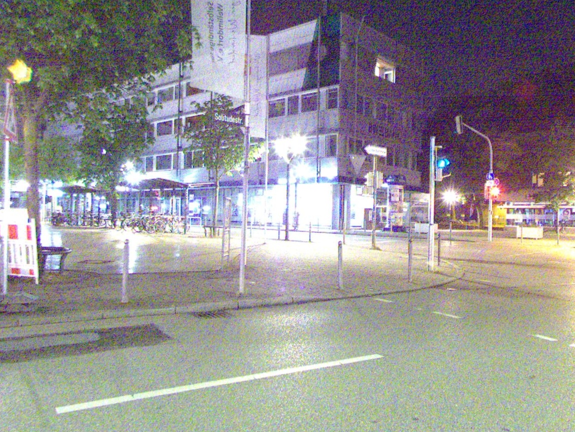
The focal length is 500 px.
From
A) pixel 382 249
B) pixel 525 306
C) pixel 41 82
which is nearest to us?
pixel 525 306

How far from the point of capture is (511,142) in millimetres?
53843

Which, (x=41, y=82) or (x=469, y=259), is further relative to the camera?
(x=469, y=259)

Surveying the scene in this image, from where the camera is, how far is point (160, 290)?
828cm

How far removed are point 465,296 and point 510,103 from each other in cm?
6925

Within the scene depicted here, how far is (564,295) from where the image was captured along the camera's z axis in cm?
913

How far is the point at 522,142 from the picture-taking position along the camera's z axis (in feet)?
174

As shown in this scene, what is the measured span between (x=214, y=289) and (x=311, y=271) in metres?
3.42

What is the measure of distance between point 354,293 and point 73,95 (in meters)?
6.55

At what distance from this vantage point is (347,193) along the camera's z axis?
40.0 meters

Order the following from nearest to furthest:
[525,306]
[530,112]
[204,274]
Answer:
[525,306] < [204,274] < [530,112]

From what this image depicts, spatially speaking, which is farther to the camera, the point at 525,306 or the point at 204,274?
the point at 204,274

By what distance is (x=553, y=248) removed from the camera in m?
21.2

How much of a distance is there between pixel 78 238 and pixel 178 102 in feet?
114

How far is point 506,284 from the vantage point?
408 inches

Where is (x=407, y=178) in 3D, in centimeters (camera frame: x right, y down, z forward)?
(1111, -337, 4618)

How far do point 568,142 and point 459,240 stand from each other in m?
25.4

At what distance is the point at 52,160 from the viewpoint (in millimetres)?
38035

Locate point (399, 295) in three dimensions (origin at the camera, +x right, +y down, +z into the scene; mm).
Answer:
(1940, 1326, 8682)

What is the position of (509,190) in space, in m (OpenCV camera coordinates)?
(23.89, -2.62, 53.74)

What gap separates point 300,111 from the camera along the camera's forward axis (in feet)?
132

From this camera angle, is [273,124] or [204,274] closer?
[204,274]

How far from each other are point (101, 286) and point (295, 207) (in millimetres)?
29681
